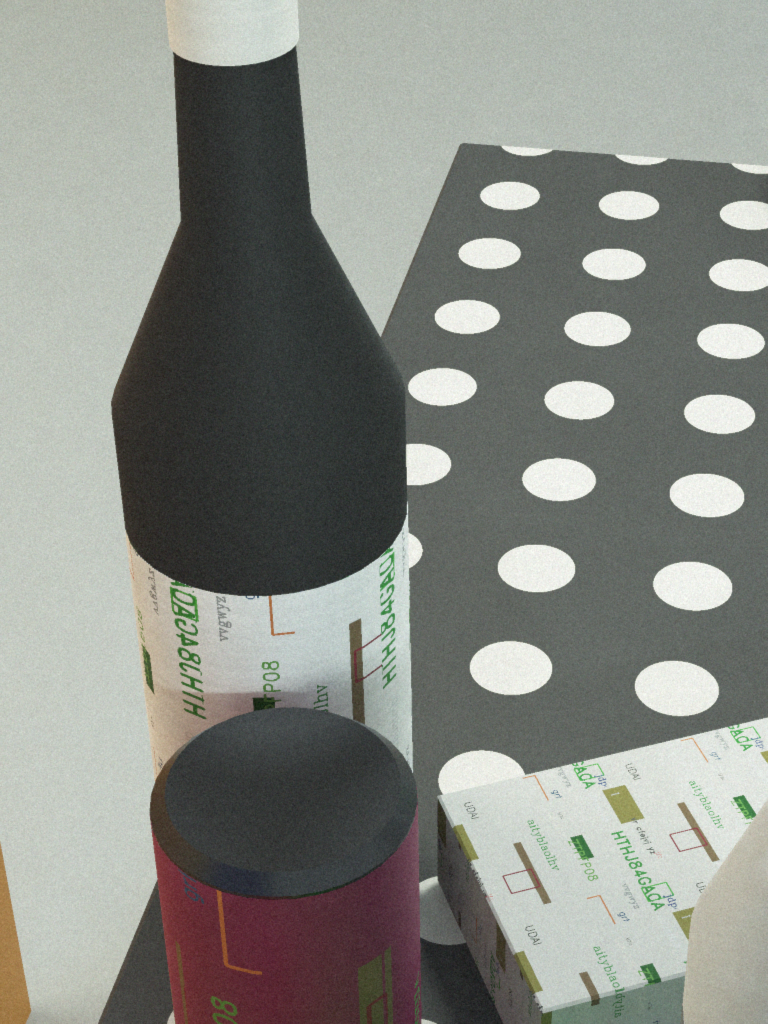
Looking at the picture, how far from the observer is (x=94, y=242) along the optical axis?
8.388ft

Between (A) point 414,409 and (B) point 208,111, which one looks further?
(A) point 414,409

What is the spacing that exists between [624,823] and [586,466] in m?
0.24

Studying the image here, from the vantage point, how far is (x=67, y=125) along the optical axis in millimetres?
2822

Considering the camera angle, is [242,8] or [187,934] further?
[187,934]

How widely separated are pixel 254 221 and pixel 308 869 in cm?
15.3

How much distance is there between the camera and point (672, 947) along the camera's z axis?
580mm

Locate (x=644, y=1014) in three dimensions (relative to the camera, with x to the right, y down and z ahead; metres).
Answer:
(0.072, 0.139, 0.577)

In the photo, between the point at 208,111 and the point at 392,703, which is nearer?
the point at 208,111

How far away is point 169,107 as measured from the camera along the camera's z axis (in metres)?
2.86

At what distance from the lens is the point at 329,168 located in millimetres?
2703

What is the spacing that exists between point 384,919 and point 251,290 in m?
0.16

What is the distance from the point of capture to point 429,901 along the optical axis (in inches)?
25.47

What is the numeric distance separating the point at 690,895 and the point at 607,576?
7.88 inches

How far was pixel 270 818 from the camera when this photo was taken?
19.82 inches

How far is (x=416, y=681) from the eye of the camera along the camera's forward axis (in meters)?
0.73

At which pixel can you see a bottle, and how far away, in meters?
(259, 421), 0.506 meters

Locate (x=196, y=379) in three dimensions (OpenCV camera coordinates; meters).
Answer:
(-0.045, -0.032, 0.506)
